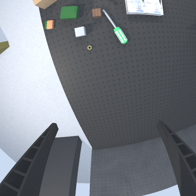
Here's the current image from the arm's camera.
What's the depth to the block at pixel (96,13)? Roughly is fine. 249mm
Which one is closer up, the nut at pixel (88,48) or the cube at pixel (80,31)? the cube
Quick one: depth of the screwdriver at pixel (117,30)? Roughly is fine. 280mm
